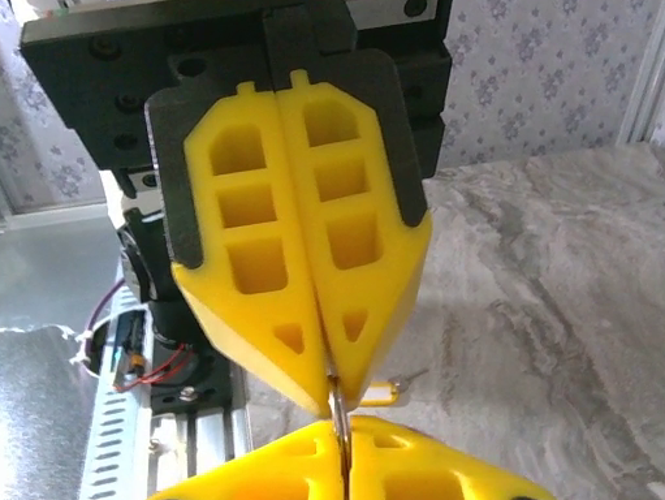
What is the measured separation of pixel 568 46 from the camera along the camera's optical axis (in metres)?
0.778

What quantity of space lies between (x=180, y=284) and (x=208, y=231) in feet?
0.037

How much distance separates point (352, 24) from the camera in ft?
0.363

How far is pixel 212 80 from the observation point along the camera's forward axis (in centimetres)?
10.6

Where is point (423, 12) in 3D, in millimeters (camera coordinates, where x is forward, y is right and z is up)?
(130, 23, 61)

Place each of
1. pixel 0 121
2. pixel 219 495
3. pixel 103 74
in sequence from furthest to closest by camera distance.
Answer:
pixel 0 121 → pixel 103 74 → pixel 219 495

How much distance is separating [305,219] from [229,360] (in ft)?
1.349

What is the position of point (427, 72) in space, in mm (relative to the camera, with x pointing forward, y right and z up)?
(139, 26, 49)

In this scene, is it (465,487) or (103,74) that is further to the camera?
(103,74)

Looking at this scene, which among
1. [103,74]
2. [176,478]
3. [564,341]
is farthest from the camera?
[564,341]

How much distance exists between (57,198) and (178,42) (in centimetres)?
72.2

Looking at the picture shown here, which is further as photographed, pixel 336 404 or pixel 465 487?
pixel 336 404

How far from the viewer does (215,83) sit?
0.105m

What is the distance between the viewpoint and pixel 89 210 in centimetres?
70.9

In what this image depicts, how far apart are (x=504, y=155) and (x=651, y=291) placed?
0.391 m

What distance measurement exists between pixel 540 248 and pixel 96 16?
58.9 cm

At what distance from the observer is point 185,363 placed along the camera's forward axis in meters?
0.473

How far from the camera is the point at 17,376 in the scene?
18.74 inches

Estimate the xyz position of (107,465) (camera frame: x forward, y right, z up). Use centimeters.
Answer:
(40.2, -17.8, -17.1)

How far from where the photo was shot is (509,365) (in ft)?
1.533

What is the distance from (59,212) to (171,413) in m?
0.406

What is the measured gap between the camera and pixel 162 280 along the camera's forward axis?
417mm

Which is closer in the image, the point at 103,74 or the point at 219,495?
the point at 219,495
